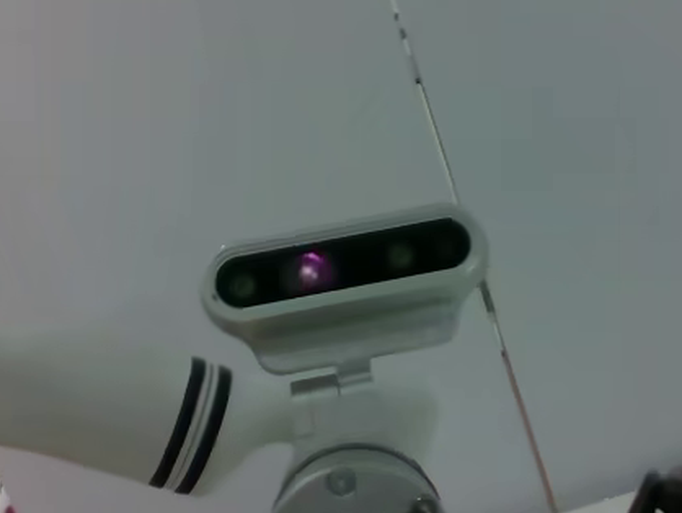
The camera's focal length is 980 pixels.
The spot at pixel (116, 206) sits 72.2 centimetres from the camera.
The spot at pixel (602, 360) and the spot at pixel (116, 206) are 37.5 centimetres apart.
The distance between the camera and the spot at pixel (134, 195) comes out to 72.0 centimetres.
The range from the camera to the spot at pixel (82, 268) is 73.1 centimetres.
